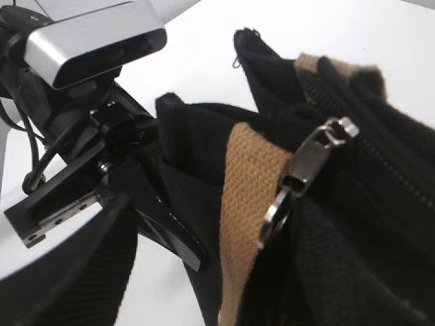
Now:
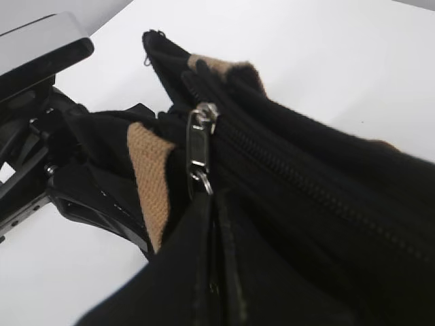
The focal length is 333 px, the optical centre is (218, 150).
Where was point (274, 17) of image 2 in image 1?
[346, 30]
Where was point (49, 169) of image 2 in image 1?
[103, 166]
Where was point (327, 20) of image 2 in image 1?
[408, 36]
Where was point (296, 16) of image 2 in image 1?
[371, 30]
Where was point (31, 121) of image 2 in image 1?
[91, 112]
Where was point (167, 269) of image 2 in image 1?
on the gripper
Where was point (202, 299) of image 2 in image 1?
on the gripper
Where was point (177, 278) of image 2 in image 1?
on the gripper
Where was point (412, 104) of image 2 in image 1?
out of view
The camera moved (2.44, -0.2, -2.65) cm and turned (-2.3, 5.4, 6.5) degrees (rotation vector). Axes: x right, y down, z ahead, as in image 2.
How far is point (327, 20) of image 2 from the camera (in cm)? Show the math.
Same point in image 1: (408, 36)
Lens distortion: small
With the camera's turn undone = (408, 36) rotated by (2.3, -5.4, -6.5) degrees = (357, 8)
Disparity in x = 357 - 327 = 30 px
Pixels from centre = 357 - 218 = 139 px
Depth = (focal length * move right - pixels from centre * move ahead) / disparity = (333 * 2.44 - 139 * (-2.65)) / 30 = (812.52 - (-368.35)) / 30 = 1180.87 / 30 = 39.4 cm
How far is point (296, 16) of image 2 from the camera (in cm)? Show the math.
Same point in image 1: (371, 30)
Lens distortion: small
With the camera's turn undone = (371, 30) rotated by (2.3, -5.4, -6.5) degrees = (322, 5)
Disparity in x = 322 - 296 = 26 px
Pixels from centre = 322 - 218 = 104 px
Depth = (focal length * move right - pixels from centre * move ahead) / disparity = (333 * 2.44 - 104 * (-2.65)) / 26 = (812.52 - (-275.6)) / 26 = 1088.12 / 26 = 41.9 cm
